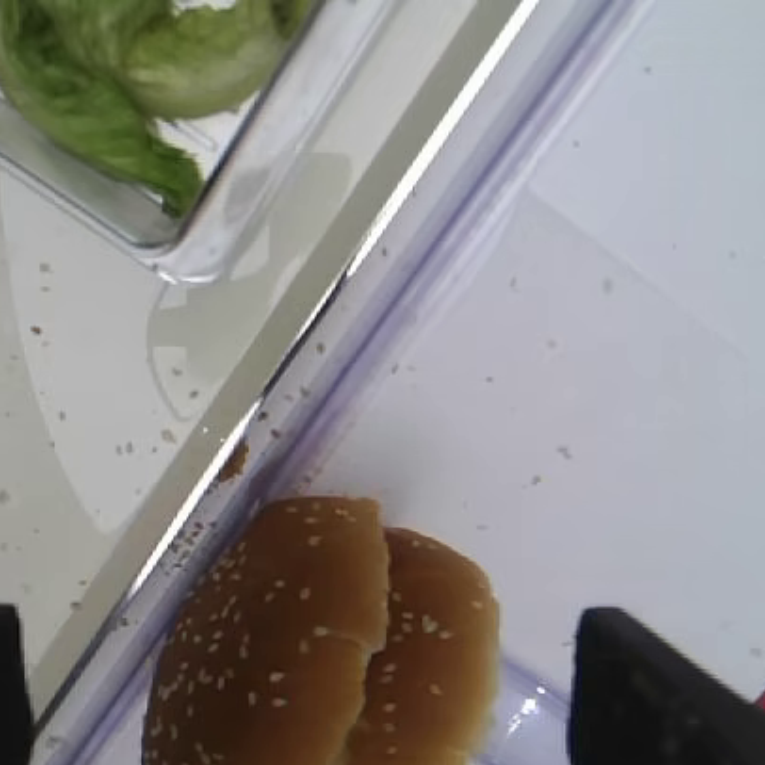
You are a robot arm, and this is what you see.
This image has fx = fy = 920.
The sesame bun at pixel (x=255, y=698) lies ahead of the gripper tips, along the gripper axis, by 2 in.
